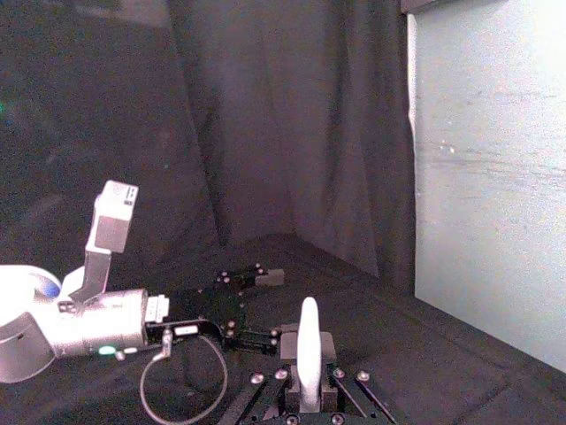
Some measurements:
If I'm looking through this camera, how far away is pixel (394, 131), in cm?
That's 82.5 centimetres.

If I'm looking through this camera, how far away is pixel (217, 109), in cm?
That's 76.0 centimetres.

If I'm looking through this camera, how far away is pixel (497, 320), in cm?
That's 77.1 centimetres.

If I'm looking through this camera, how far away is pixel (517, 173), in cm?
That's 66.4 centimetres.

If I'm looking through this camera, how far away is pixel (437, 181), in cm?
That's 82.5 centimetres.

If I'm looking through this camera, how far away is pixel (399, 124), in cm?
That's 81.9 centimetres.

